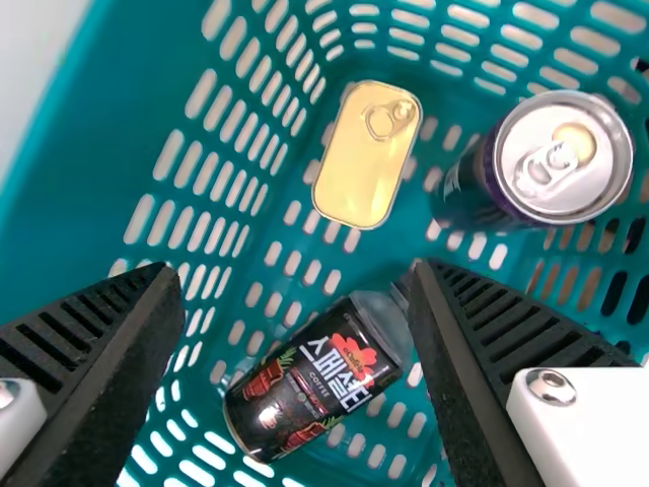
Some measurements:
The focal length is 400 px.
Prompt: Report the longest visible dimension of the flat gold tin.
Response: 10.1 cm.

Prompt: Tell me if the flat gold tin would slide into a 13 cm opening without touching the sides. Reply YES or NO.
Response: YES.

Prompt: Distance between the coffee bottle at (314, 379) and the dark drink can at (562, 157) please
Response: 18.5 cm.

